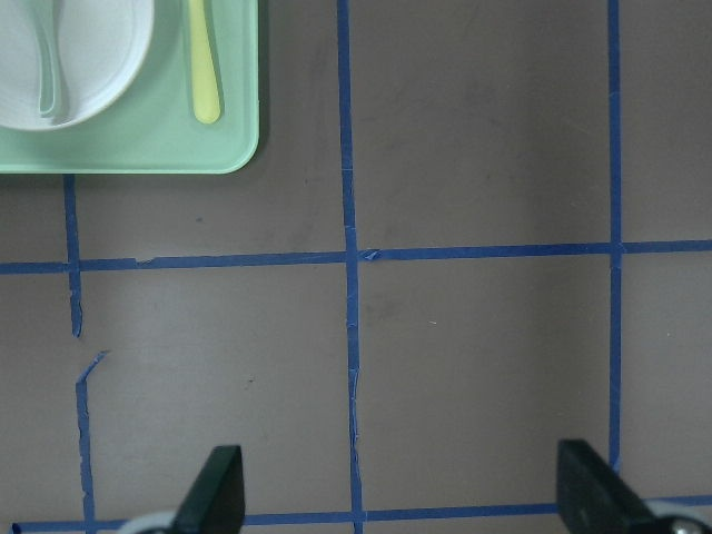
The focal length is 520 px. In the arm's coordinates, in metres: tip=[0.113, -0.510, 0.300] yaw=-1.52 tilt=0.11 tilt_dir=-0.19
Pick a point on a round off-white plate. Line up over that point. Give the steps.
Round off-white plate: pixel (102, 33)
Where the gripper would land: (366, 334)
Error right in the image: about -0.219 m
Error up in the image: about 0.263 m
Image right, in the arm's axes = (cos(yaw), sin(yaw)) = (cos(-1.52), sin(-1.52)) = (0.051, -0.999)
Image up, in the arm's axes = (-sin(yaw), cos(yaw)) = (0.999, 0.051)
Move = error right * image right + error up * image up = -0.219 * (0.051, -0.999) + 0.263 * (0.999, 0.051) = (0.252, 0.232) m
New position = tip + move = (0.113, -0.510) + (0.252, 0.232) = (0.365, -0.278) m
Distance to move = sqrt(0.252^2 + 0.232^2) = 0.343 m
Lined up before moving (within 0.02 m)? 0.343 >= 0.02, so no
